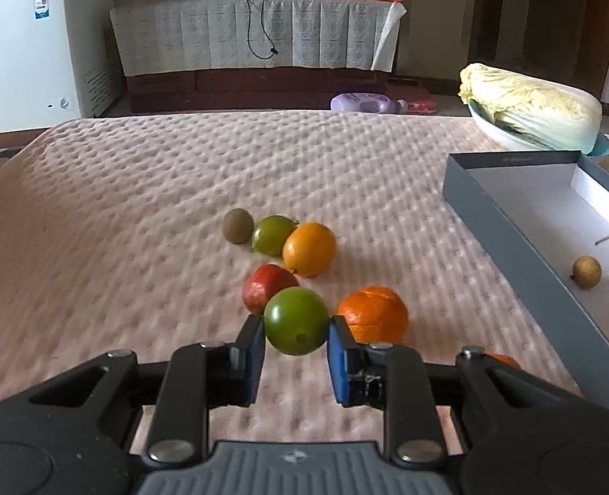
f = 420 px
the point at (86, 378) camera distance: 0.086 m.
farther from viewpoint the point at (552, 169) vs the point at (255, 258): The point at (552, 169).
farther from camera (the point at (526, 388) vs the point at (418, 293)): The point at (418, 293).
farther of the point at (353, 143) and the point at (134, 326): The point at (353, 143).
Distance (the point at (86, 378), the point at (353, 143)): 0.402 m.
